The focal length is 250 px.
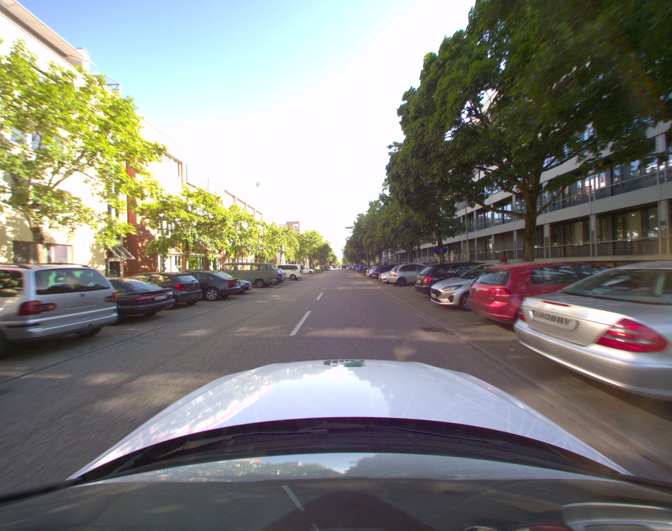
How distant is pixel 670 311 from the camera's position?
2310 millimetres

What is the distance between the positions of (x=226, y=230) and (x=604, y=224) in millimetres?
29399

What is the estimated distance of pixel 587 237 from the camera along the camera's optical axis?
1912 cm

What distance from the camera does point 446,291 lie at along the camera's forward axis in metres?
7.60

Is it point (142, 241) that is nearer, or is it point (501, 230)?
point (142, 241)

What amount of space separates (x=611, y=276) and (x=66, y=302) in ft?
30.4

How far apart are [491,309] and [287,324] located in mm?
4907

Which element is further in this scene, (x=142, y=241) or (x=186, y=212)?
(x=142, y=241)

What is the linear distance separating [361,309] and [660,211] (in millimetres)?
18085

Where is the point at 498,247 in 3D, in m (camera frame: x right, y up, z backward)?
(18.83, 1.96, -30.04)

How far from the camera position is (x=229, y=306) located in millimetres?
10827

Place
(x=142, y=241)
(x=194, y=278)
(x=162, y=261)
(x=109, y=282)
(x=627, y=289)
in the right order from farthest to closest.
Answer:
1. (x=162, y=261)
2. (x=142, y=241)
3. (x=194, y=278)
4. (x=109, y=282)
5. (x=627, y=289)

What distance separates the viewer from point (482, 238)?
109 feet

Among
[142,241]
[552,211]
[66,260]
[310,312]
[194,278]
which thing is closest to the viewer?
[310,312]

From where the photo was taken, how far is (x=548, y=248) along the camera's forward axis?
22.8 meters

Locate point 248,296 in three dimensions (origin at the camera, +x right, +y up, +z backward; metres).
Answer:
(-5.21, -1.79, -14.17)

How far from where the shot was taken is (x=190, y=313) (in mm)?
9097

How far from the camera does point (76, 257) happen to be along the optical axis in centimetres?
1660

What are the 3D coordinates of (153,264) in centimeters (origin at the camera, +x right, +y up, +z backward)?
(-1736, 0, -2325)

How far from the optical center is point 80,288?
5.25 meters

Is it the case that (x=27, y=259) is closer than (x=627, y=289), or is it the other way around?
(x=627, y=289)

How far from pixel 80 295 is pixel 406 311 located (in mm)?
8198

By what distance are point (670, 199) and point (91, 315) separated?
85.0 feet
